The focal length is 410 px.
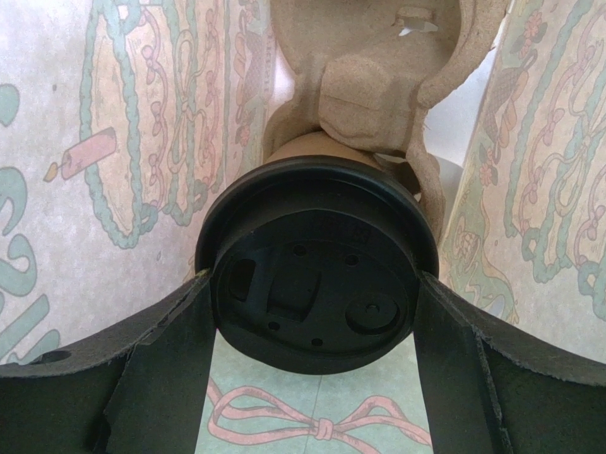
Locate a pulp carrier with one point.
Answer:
[375, 67]

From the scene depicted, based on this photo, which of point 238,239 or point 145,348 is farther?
point 238,239

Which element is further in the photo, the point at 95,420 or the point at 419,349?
the point at 419,349

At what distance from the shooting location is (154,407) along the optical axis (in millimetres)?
89

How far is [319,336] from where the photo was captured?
145 mm

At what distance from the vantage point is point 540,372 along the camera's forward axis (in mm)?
64

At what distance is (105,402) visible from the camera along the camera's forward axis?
0.226 feet

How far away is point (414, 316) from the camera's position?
140mm

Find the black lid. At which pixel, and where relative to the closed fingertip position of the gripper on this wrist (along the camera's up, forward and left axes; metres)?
[308,236], offset (0.018, -0.022, 0.003)

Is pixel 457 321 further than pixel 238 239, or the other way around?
pixel 238 239

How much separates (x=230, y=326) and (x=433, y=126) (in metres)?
0.143

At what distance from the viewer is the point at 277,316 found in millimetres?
142

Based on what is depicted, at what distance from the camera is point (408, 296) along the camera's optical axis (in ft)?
0.446

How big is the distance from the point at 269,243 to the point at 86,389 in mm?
72

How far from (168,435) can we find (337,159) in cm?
9.2

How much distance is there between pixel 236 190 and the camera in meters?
0.139

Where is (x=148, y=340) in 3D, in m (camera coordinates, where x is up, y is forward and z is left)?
(-0.024, 0.086, 0.032)

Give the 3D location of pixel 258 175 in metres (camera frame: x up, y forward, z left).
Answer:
(0.017, 0.136, 0.015)

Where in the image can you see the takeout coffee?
(323, 146)

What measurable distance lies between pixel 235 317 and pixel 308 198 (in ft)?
0.163
